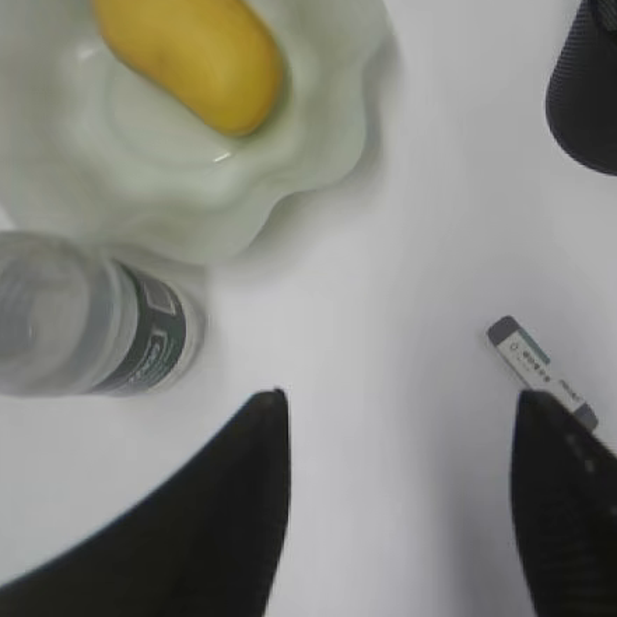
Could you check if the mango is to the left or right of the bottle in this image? right
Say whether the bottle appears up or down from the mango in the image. down
